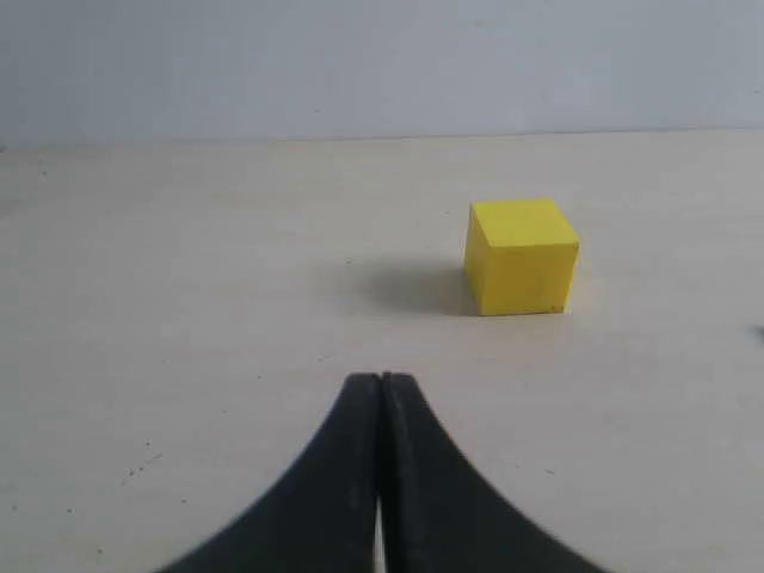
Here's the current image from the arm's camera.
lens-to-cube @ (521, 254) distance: 38.1 centimeters.
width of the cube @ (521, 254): 8.5 centimeters.
